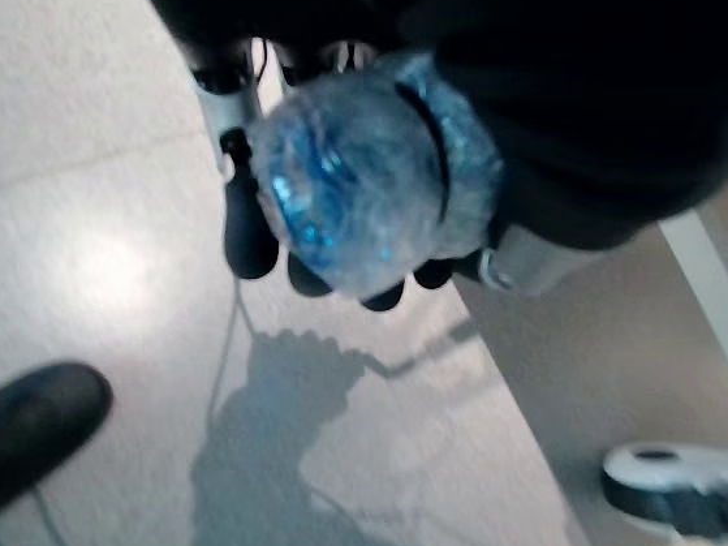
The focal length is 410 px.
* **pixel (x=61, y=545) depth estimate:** 28.3 centimeters
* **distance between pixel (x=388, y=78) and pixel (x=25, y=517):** 38.8 centimeters
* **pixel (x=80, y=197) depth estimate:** 36.0 centimeters
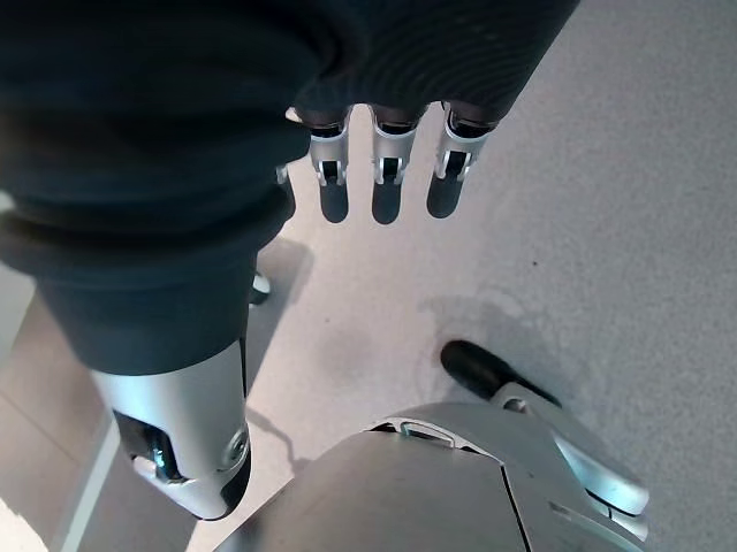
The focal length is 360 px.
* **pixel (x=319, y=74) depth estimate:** 7.0 centimeters
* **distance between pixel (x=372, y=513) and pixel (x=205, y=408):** 7.0 centimeters
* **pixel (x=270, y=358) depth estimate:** 73.8 centimeters
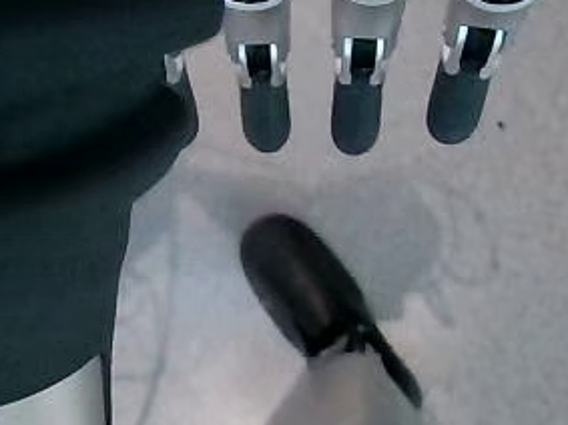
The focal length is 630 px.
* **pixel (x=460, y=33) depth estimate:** 16.8 centimeters
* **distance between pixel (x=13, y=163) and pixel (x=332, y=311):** 42.2 centimeters
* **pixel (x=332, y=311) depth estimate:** 47.4 centimeters
